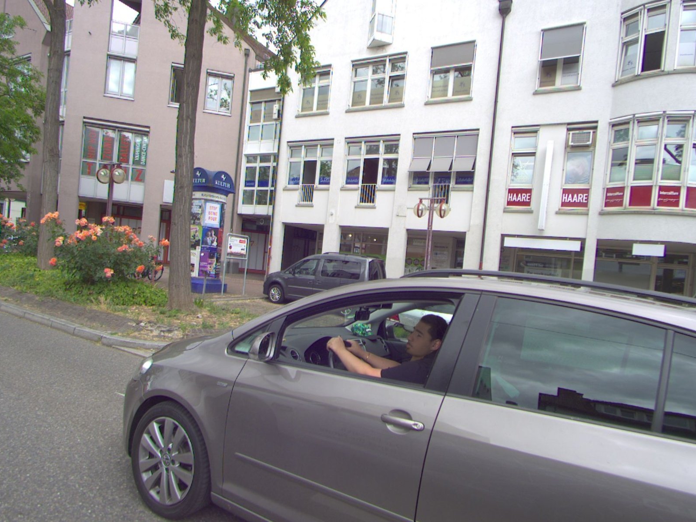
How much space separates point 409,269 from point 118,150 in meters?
16.6

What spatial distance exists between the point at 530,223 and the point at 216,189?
11.3m

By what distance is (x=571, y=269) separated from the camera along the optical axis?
17.5m

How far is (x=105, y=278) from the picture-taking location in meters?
8.65

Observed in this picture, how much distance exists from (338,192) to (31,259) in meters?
11.8

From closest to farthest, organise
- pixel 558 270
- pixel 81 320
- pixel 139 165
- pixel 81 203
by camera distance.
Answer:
pixel 81 320 → pixel 558 270 → pixel 139 165 → pixel 81 203

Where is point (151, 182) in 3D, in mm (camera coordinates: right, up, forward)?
(-10693, 4115, 23150)

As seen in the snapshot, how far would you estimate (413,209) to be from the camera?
17977mm

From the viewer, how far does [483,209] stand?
1657cm

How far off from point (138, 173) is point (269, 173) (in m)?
7.18

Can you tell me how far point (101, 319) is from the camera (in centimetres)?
716

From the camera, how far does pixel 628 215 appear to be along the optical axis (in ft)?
46.1

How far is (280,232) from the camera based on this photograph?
21201 mm

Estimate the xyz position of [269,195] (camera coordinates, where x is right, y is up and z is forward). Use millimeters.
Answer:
(-4243, 3390, 23013)

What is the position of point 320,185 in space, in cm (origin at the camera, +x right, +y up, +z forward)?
(-129, 342, 2039)

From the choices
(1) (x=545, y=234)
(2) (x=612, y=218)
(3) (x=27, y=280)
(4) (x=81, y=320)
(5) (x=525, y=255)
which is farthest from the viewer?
(5) (x=525, y=255)

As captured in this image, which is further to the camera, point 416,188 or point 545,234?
point 416,188

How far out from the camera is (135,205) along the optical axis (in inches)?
989

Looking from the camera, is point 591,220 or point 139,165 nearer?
point 591,220

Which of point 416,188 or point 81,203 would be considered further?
point 81,203

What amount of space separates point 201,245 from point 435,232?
9513 mm

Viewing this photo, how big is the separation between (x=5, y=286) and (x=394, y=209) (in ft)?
43.9

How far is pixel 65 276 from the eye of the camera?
10065 mm
